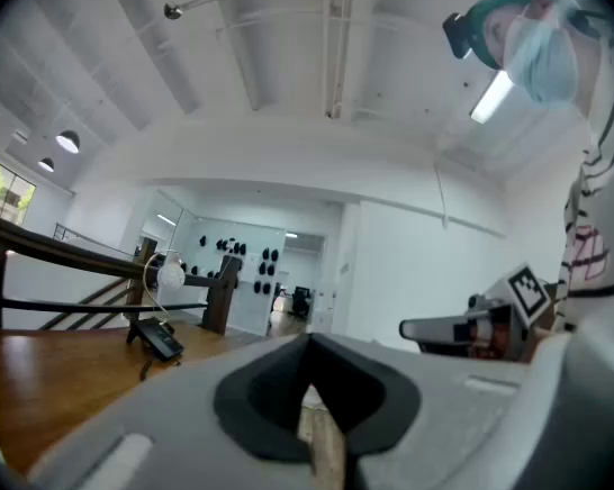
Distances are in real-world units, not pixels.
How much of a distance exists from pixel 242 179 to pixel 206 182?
66.8cm

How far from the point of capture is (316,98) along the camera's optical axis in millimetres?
2208

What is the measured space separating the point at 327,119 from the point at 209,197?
12.618 ft

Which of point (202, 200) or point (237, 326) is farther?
point (202, 200)

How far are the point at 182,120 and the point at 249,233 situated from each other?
3020 mm

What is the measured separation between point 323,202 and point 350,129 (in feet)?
7.220

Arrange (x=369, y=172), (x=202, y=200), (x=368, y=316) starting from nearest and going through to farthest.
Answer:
(x=368, y=316)
(x=369, y=172)
(x=202, y=200)

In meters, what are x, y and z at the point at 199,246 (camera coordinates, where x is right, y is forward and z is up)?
(-2.896, 4.136, -0.028)

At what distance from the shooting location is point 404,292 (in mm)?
1643

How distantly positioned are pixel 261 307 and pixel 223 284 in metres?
2.225

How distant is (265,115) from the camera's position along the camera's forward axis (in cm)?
242.3

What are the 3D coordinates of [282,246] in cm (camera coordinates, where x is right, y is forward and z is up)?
(-58.4, 408.3, -3.9)

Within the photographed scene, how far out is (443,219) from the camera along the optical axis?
6.012ft

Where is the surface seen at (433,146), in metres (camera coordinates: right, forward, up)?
(2.024, 2.160, 1.597)

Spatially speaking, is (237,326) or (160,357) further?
(237,326)

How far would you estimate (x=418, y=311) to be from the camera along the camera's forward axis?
62.14 inches

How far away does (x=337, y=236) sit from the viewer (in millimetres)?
4102

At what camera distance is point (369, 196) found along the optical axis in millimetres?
1891

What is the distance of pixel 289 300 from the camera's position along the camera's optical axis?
6.750 meters

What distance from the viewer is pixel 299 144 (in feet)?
7.128

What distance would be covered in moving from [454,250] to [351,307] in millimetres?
1504

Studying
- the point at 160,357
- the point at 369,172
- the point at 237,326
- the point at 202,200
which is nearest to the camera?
the point at 160,357

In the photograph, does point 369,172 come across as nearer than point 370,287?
No
